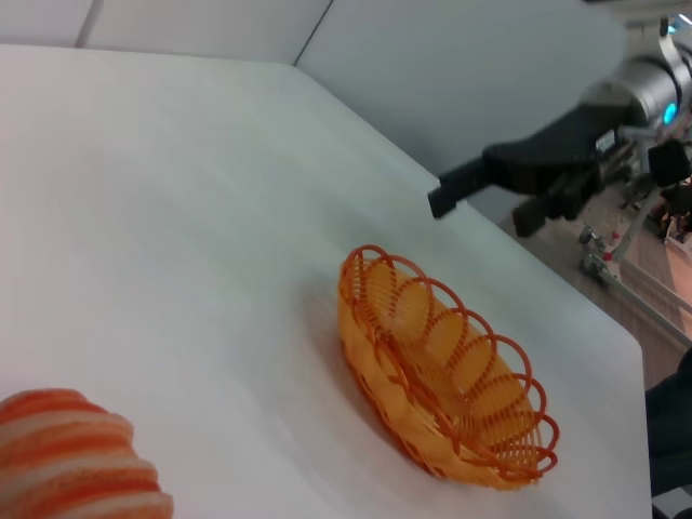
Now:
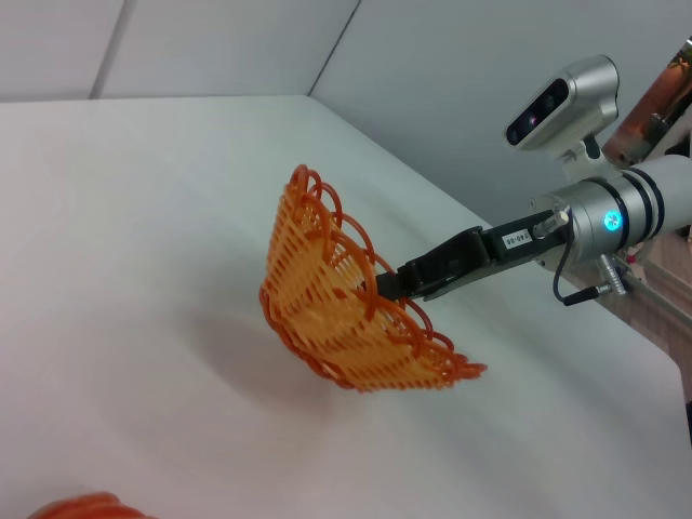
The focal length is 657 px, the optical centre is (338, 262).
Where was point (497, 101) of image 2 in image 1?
[479, 80]
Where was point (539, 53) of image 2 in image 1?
[521, 35]
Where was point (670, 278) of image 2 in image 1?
[645, 277]
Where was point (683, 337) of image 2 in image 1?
[655, 335]
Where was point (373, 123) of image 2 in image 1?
[357, 97]
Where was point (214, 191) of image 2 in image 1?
[195, 145]
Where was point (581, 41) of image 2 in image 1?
[563, 25]
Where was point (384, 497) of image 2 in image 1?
[342, 430]
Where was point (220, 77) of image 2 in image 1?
[206, 38]
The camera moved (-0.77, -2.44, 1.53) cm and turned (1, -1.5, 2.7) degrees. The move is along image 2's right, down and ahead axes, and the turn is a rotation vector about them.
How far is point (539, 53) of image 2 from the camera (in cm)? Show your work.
Same point in image 1: (521, 35)
Lens distortion: small
Without the rotation = (521, 35) rotated by (-1, 1.5, -2.7) degrees = (528, 37)
Disparity in y = 37 − 53 = -16 px
Pixels from centre = 37 − 262 = -225 px
Depth = (focal length × move down − pixels from centre × move ahead) ÷ disparity = (657 × (-2.44) − (-225) × 1.53) ÷ (-16) = (-1603.08 − (-344.25)) ÷ (-16) = -1258.83 ÷ (-16) = 78.7 cm
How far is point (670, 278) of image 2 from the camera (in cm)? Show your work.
Same point in image 1: (645, 277)
Lens distortion: small
Without the rotation = (645, 277) rotated by (-1, 1.5, -2.7) degrees = (667, 274)
Disparity in y = 274 − 278 = -4 px, too small to triangulate
Estimated depth ≈ 385.8 cm
